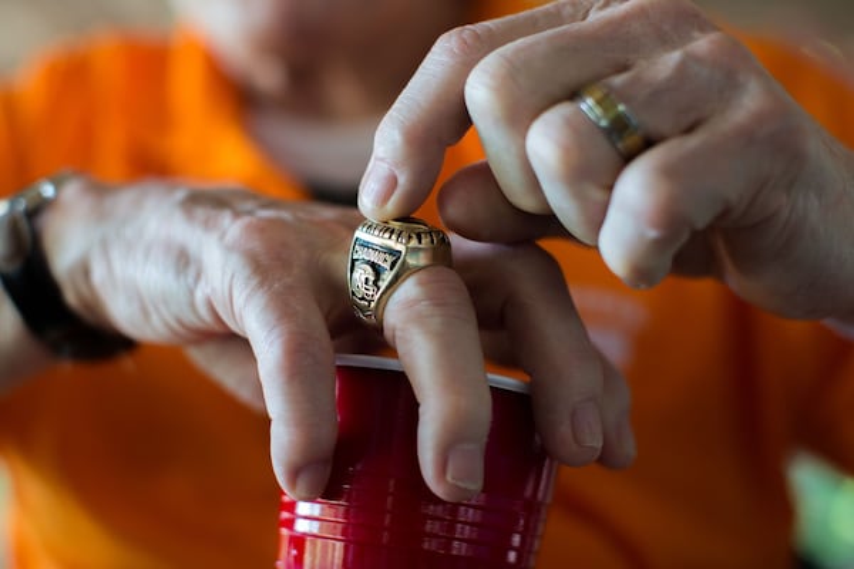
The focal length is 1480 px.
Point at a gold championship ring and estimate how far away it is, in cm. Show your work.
Pixel: (390, 261)
Edge pixels: (350, 299), (429, 225)
Span in pixels = sqrt((429 - 350)^2 + (299 - 225)^2) = 108 px
True span ≈ 2.5 cm
Depth = focal length * true span / span in pixels = 1480 * 2.5 / 108 = 34.3 cm
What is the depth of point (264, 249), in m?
0.373
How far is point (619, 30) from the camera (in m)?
0.345
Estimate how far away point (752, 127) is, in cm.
33.1
